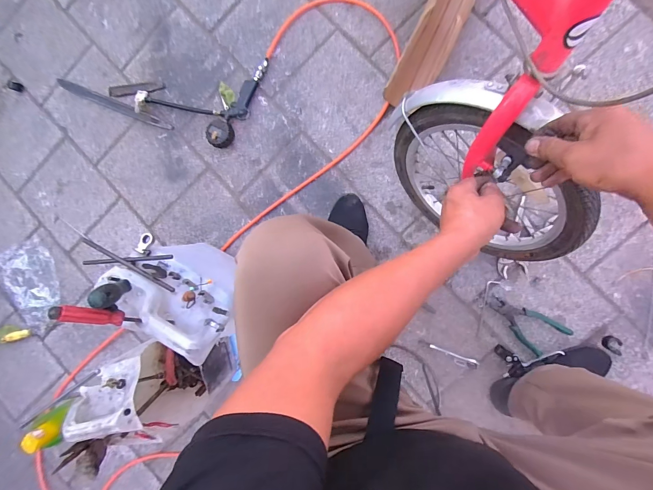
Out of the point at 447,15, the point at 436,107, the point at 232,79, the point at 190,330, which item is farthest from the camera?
the point at 232,79

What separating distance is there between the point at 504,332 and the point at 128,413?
85.2 cm

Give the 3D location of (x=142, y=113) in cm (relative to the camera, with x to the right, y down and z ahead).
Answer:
(-51.1, -36.5, 87.7)

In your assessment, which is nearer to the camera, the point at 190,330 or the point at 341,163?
the point at 190,330

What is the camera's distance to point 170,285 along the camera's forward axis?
58.1 cm

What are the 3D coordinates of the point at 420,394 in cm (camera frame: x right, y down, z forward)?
(24.8, 39.3, 83.2)

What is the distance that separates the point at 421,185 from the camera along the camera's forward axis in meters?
0.735

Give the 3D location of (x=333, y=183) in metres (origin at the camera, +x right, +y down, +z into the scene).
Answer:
(0.019, -0.164, 0.840)

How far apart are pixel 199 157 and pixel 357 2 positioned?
1.876 feet

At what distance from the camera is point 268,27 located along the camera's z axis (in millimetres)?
833

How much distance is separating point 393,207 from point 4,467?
1.383 m

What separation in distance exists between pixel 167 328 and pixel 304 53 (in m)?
0.736

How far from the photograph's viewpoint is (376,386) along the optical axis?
0.408m

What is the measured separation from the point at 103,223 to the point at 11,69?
1.726 feet

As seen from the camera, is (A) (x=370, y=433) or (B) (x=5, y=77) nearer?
(A) (x=370, y=433)

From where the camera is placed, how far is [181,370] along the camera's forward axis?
0.836 metres

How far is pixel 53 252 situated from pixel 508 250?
4.027ft

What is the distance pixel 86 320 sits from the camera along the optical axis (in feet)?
1.543

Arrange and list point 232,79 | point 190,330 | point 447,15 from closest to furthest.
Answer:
point 190,330 → point 447,15 → point 232,79

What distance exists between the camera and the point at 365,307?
302 millimetres

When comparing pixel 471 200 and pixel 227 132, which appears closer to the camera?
pixel 471 200

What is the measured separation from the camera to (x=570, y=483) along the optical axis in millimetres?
382

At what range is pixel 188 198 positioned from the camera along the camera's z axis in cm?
89.1
